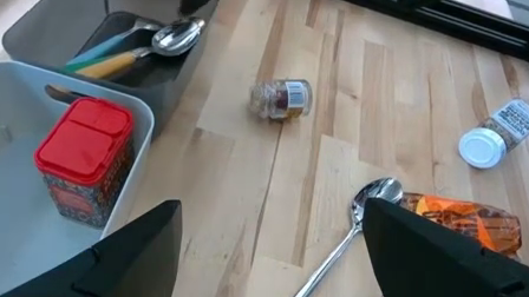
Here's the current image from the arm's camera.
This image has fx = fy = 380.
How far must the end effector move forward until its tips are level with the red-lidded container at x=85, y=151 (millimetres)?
141 mm in the pointing direction.

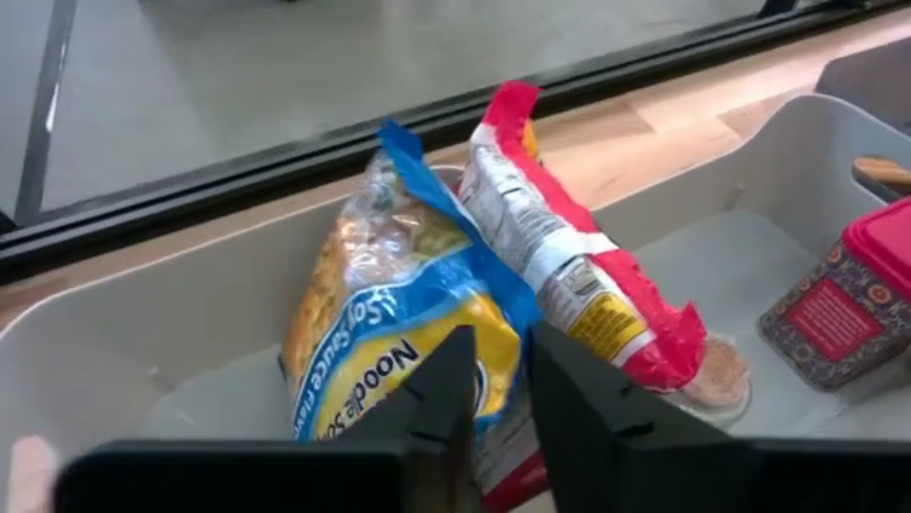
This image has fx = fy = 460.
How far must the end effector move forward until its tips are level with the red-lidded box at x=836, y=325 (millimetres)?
83 mm in the pointing direction.

